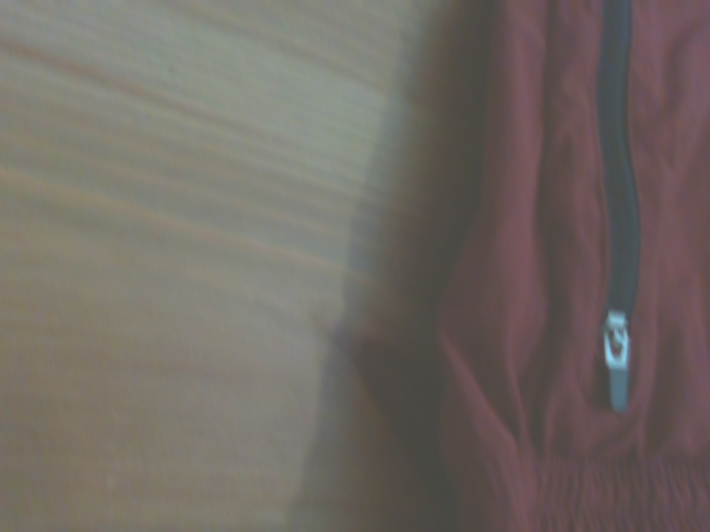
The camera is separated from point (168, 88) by 13 cm.
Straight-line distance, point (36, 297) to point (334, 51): 8 cm.
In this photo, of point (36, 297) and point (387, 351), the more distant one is point (387, 351).
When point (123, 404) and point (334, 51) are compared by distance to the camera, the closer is point (123, 404).
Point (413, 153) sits 16 cm from the camera.
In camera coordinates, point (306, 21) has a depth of 15 cm.
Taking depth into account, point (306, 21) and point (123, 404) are 9 cm apart.
